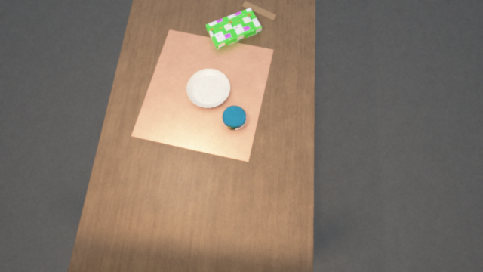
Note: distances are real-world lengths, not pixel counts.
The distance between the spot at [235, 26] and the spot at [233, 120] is 39.9cm.
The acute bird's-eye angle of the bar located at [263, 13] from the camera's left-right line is 30 degrees.
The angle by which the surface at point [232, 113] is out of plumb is 90 degrees.
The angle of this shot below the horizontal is 72 degrees.
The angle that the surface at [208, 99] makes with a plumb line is 90 degrees.
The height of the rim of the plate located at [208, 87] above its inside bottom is 1.4cm.
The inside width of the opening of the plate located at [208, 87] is 15.8cm.
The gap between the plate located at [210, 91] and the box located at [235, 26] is 9.6cm.
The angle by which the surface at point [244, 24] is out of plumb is 90 degrees.
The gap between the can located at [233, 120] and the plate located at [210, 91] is 3.2cm.
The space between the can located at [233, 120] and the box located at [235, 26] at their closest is 26.1cm.
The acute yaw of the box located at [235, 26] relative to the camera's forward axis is 66 degrees.
